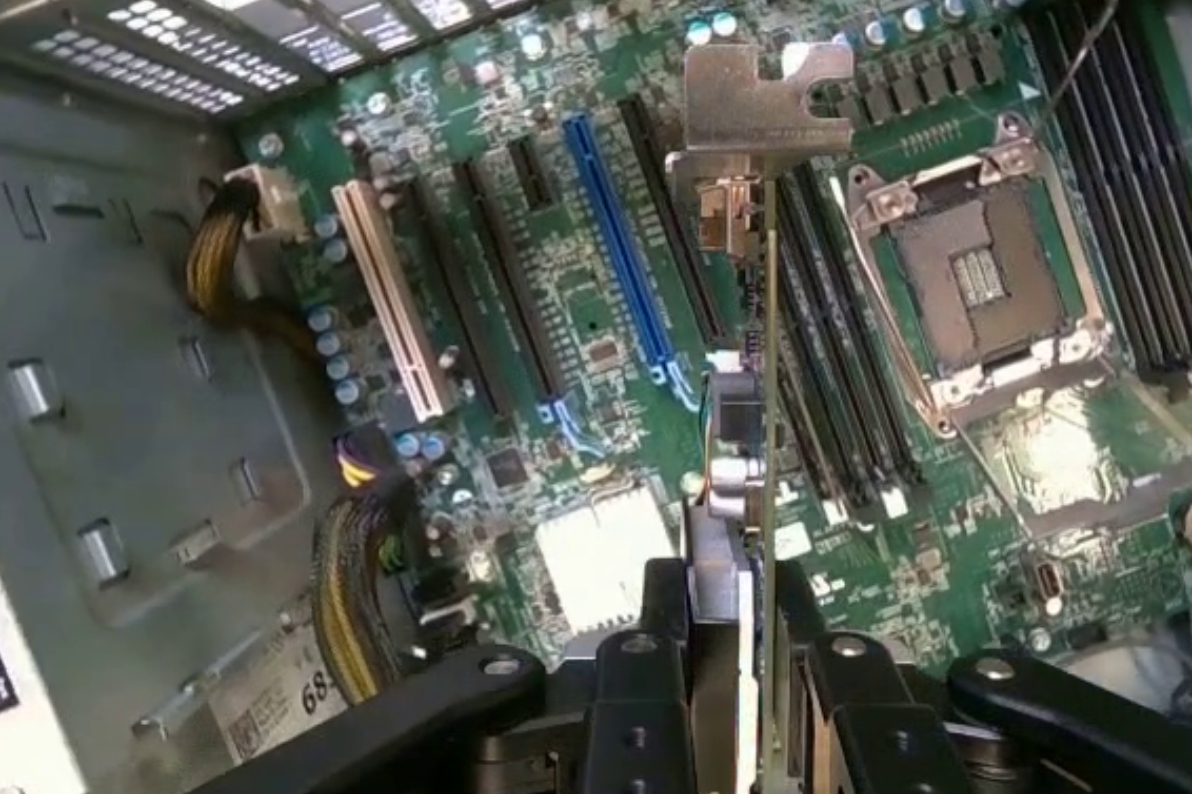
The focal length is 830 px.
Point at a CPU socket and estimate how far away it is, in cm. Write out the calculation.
Location: (978, 266)
Opposite edges: (941, 165), (1022, 405)
Size in the image = √((1022 - 941)² + (405 - 165)²) = 253 px
Actual size ≈ 8.9 cm
Depth = focal length · actual size / size in the image = 830 · 8.9 / 253 = 29.2 cm
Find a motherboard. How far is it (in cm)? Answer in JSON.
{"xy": [498, 449], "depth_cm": 30.0}
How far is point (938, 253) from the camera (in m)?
0.29
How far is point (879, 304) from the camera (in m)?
0.29
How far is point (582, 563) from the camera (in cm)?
29.6
